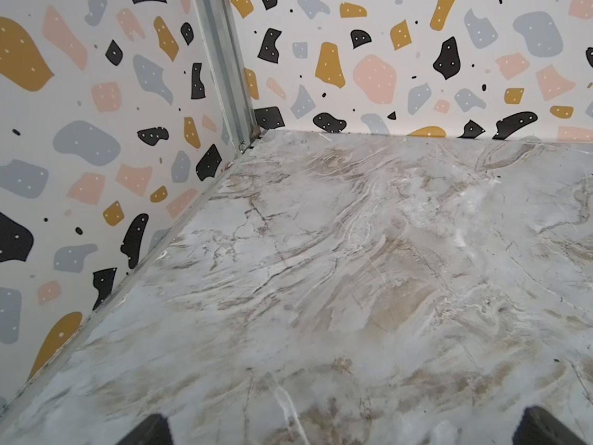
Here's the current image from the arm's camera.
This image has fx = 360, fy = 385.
Find the distance between the spot at pixel [81, 370] and the camera.
A) 26.0 cm
B) 11.1 cm
C) 17.0 cm
D) 39.9 cm
A) 26.0 cm

The spot at pixel [167, 130] to the spot at pixel [142, 229], how far?
A) 11.1 cm
B) 41.4 cm
C) 21.5 cm
A) 11.1 cm

Measure how far the spot at pixel [236, 318] and the spot at pixel [81, 370] are from each other.
A) 6.6 cm
B) 10.5 cm
C) 4.1 cm
B) 10.5 cm

Where along the depth axis is the spot at pixel [212, 156], counting from the camera?
A) 31.8 cm
B) 11.5 cm
C) 19.1 cm
D) 52.9 cm
D) 52.9 cm

Tell me the distance between the camera and the spot at pixel [69, 162].
A) 22.2 cm
B) 34.0 cm
B) 34.0 cm

Between the spot at pixel [69, 162] and the spot at pixel [389, 160], how far is it?
A) 61.3 cm
B) 16.2 cm
C) 31.5 cm
C) 31.5 cm

Give me the range from the camera to the spot at pixel [142, 229].
A) 14.7 cm
B) 42.3 cm
C) 24.9 cm
B) 42.3 cm

